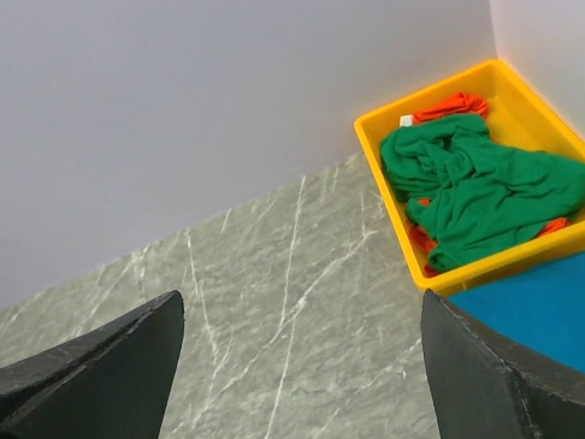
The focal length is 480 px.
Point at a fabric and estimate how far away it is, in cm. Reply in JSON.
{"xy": [460, 102], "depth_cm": 74.7}
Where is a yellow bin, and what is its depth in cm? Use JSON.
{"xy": [521, 122], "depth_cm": 70.1}
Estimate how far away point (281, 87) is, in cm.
73.0
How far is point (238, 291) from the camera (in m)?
0.729
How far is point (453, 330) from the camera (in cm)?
11.2
